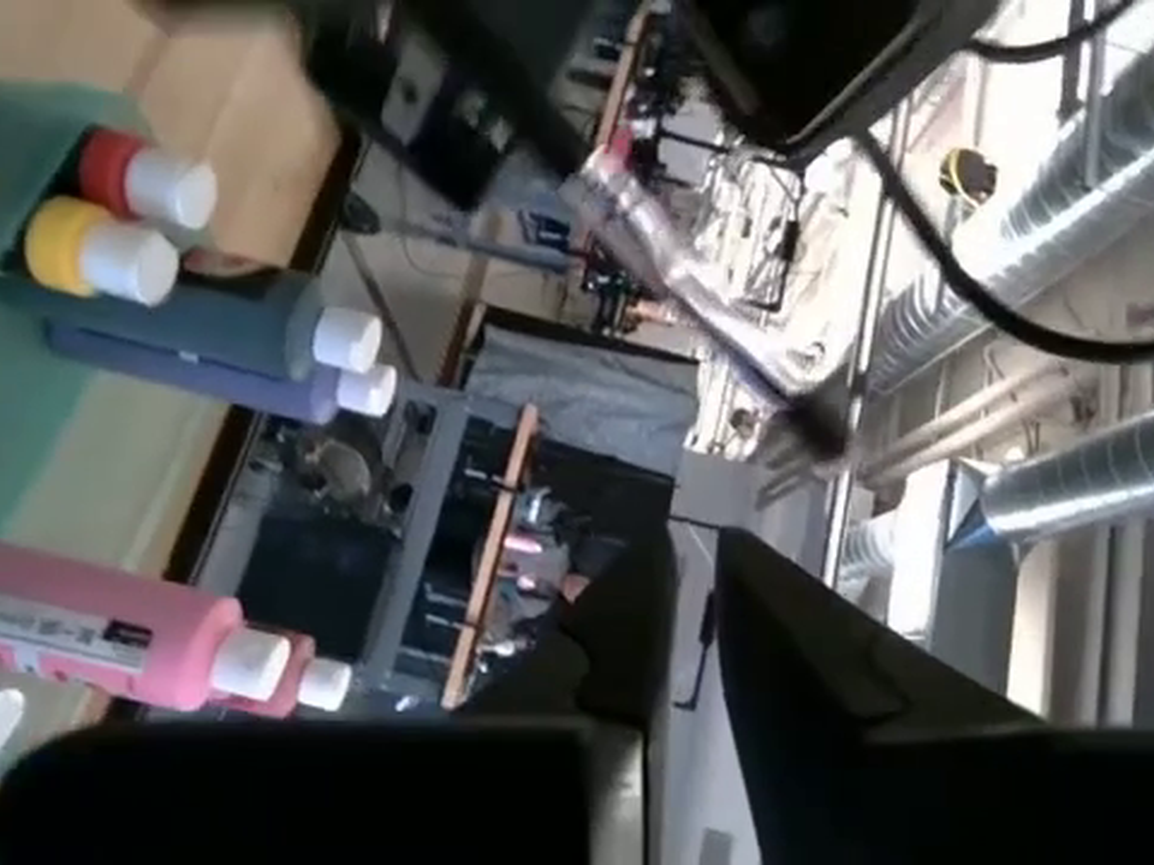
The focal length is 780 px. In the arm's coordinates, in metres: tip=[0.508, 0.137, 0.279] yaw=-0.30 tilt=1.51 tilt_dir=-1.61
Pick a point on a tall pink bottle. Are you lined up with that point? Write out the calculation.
Tall pink bottle: pixel (68, 621)
Spot straight below the gripper: left of the image
Offset right in the image ~ -0.127 m (measured in the arm's xy plane; from this camera angle, the point appears right of the landing spot)
Offset up in the image ~ -0.198 m
Image right, in the arm's axes = (cos(yaw), sin(yaw)) = (cos(-0.30), sin(-0.30)) = (0.955, -0.296)
Image up, in the arm's axes = (-sin(yaw), cos(yaw)) = (0.296, 0.955)
Move = offset right * image right + offset up * image up = -0.127 * (0.955, -0.296) + (-0.198) * (0.296, 0.955) = (-0.180, -0.151) m
New position = tip + move = (0.508, 0.137) + (-0.180, -0.151) = (0.328, -0.014) m
Distance to move = sqrt((-0.180)**2 + (-0.151)**2) = 0.235 m
Lined up (within 0.02 m)? 0.235 >= 0.02, so no
